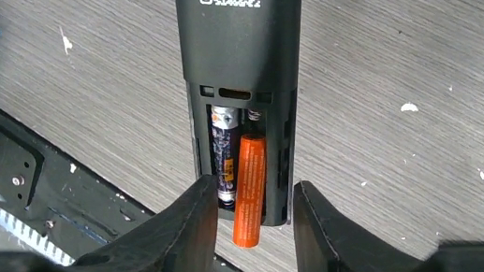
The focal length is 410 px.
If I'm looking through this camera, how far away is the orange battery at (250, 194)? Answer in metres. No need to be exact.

That's 0.15 m.

